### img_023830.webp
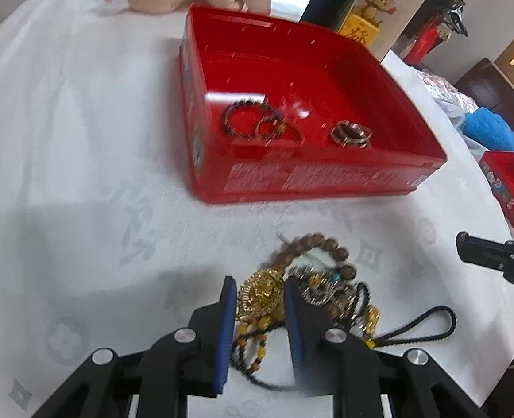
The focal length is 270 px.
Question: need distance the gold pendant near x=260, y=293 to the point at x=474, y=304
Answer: 0.27 m.

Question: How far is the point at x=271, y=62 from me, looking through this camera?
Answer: 0.33 m.

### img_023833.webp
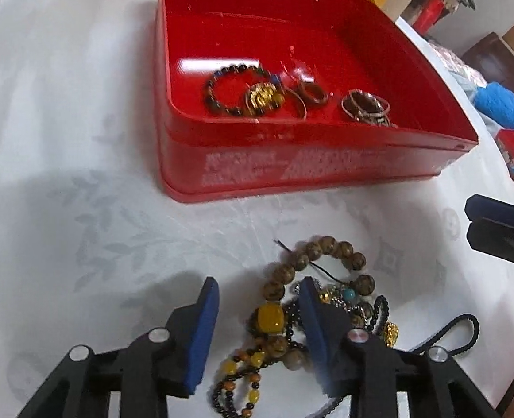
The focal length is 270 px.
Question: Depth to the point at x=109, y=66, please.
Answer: 0.17 m.

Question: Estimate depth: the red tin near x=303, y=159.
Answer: 0.13 m.

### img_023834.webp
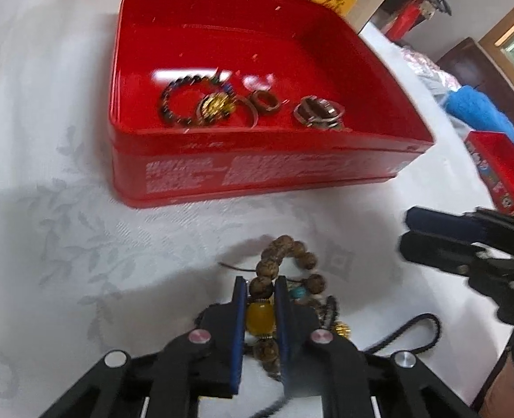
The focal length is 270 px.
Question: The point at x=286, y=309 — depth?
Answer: 0.09 m.

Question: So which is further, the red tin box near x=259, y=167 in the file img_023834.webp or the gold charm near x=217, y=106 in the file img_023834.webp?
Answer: The gold charm.

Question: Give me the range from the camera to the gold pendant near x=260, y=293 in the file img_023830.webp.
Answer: 0.17 m.

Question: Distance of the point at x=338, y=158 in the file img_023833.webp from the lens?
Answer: 0.14 m.

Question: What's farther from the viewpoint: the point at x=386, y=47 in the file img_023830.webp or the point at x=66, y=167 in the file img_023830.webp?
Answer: The point at x=386, y=47 in the file img_023830.webp.

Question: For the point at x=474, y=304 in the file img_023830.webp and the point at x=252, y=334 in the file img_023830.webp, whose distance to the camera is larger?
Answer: The point at x=474, y=304 in the file img_023830.webp.

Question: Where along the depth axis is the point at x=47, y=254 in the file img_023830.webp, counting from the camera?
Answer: 0.14 m.

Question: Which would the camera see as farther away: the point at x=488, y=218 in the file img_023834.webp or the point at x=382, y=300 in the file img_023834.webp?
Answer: The point at x=382, y=300 in the file img_023834.webp.

